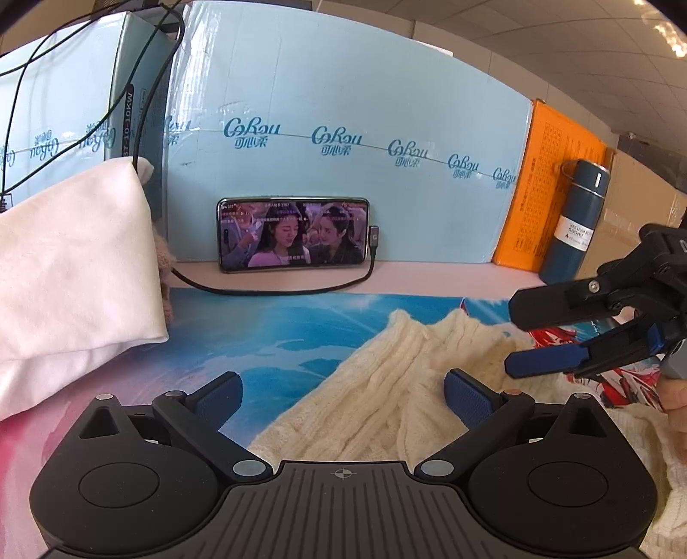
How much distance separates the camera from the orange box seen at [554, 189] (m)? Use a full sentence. The orange box seen at [554, 189] lies at roughly 0.440 m from the camera.
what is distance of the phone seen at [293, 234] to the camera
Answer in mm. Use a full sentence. The distance between the lens and the phone seen at [293, 234] is 324 mm.
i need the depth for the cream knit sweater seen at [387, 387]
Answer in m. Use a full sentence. Relative to the camera, the cream knit sweater seen at [387, 387] sits at a depth of 0.175 m.
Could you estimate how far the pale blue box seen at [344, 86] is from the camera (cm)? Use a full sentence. The distance between the lens and the pale blue box seen at [344, 86] is 27.5 cm.
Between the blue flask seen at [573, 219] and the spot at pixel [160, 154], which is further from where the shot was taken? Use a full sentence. Depth comparison of the spot at pixel [160, 154] and the blue flask seen at [573, 219]: the farther is the blue flask seen at [573, 219].
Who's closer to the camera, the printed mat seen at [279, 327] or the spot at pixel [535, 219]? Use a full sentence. In this photo, of the printed mat seen at [279, 327] and the spot at pixel [535, 219], the one closer to the camera is the printed mat seen at [279, 327].
